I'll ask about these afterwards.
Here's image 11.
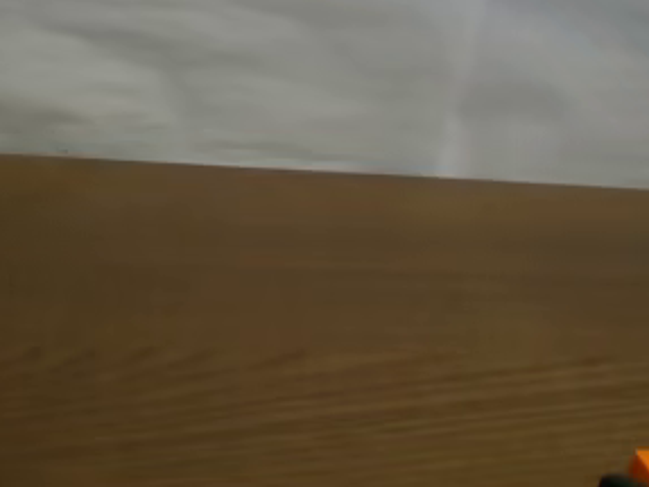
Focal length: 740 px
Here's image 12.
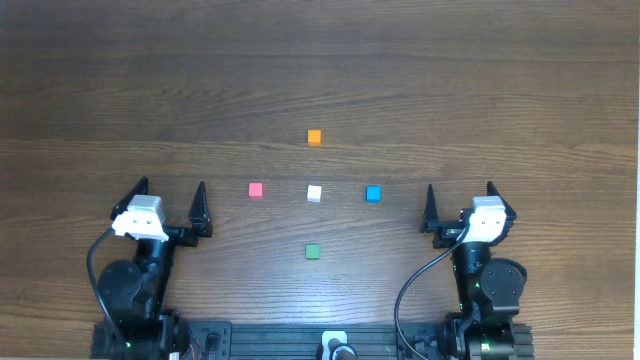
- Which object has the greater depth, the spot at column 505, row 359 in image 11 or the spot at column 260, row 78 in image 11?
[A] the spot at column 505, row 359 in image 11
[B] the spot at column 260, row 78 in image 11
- [B] the spot at column 260, row 78 in image 11
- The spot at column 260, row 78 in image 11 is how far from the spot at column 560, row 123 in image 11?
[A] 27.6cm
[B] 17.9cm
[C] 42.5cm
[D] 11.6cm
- [A] 27.6cm
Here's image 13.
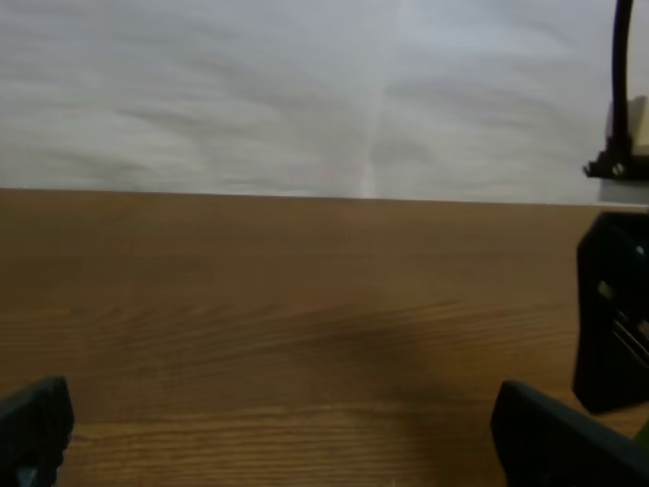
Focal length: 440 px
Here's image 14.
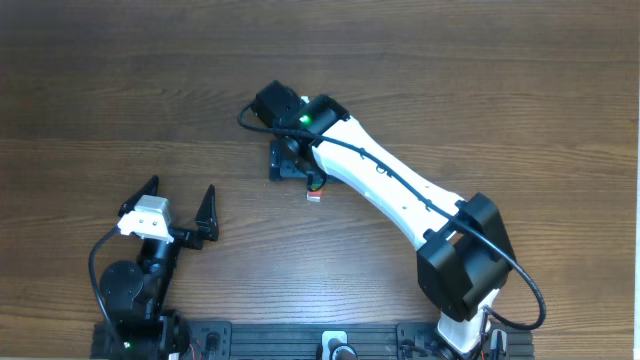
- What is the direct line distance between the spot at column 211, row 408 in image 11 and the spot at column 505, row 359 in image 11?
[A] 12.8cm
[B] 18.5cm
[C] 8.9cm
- [B] 18.5cm
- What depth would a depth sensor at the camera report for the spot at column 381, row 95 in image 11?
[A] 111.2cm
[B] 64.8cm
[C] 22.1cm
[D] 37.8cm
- [B] 64.8cm
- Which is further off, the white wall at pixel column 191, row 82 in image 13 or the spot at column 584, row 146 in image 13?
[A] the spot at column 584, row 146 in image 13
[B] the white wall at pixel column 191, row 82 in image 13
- [A] the spot at column 584, row 146 in image 13
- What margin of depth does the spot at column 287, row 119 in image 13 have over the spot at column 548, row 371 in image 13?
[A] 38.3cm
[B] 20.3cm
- [B] 20.3cm
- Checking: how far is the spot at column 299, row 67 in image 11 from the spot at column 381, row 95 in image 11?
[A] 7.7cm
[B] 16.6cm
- [A] 7.7cm
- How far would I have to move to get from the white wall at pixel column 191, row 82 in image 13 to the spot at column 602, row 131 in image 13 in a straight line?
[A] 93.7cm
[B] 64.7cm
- [B] 64.7cm
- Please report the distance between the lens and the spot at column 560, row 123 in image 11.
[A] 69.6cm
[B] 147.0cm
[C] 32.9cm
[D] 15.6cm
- [A] 69.6cm
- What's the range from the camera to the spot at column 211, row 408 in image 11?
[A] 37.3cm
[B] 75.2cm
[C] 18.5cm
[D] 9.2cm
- [A] 37.3cm
